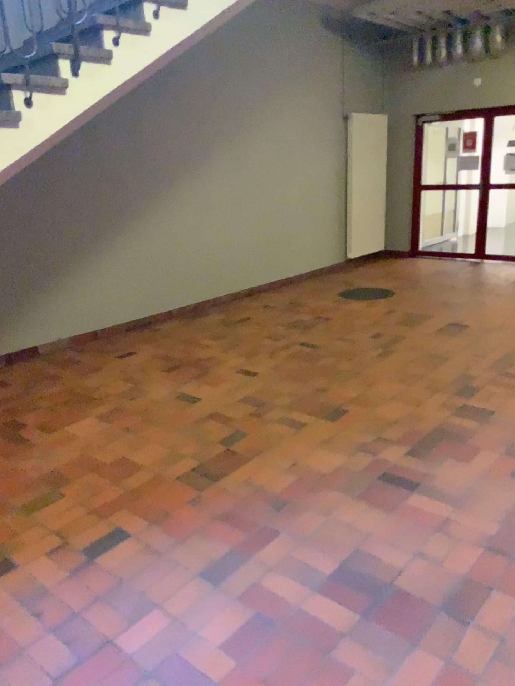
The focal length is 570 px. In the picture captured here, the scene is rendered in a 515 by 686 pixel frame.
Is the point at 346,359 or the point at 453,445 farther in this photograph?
the point at 346,359

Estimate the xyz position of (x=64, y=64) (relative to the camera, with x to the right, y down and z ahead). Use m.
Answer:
(-1.02, -1.44, 3.02)

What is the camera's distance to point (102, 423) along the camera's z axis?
139 inches

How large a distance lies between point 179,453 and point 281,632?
1.37m

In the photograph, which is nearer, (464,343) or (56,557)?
(56,557)

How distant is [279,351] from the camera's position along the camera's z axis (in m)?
4.76

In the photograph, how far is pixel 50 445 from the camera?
3.29 metres

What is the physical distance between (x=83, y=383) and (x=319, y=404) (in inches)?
69.9

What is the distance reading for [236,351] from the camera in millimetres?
4812

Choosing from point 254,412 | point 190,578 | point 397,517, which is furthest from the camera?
point 254,412

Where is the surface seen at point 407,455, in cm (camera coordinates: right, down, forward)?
(80, 64, 300)

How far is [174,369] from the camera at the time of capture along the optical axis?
441cm

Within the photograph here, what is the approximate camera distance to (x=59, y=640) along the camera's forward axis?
1.91 metres

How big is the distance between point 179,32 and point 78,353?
2696 millimetres

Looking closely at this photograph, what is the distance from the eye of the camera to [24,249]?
15.9ft

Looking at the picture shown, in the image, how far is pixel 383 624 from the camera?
75.6 inches

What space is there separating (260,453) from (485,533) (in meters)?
1.21

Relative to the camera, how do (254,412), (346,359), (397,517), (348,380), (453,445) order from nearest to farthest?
(397,517) → (453,445) → (254,412) → (348,380) → (346,359)

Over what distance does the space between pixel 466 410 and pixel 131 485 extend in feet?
6.72

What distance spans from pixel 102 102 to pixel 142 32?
525mm

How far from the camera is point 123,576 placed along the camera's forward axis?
2199 millimetres

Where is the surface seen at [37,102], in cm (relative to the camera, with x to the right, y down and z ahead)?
(-112, -120, 291)
